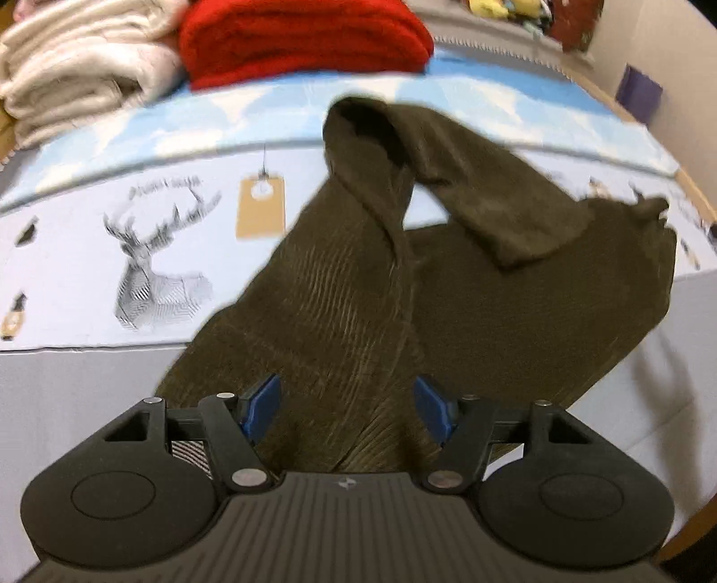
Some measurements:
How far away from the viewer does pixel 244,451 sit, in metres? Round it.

0.07 metres

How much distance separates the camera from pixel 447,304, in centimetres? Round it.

33 centimetres

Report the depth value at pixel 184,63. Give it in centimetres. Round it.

54 centimetres

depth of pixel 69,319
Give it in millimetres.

304 millimetres

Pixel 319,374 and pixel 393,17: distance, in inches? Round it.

28 inches

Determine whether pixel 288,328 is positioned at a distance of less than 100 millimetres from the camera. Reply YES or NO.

NO

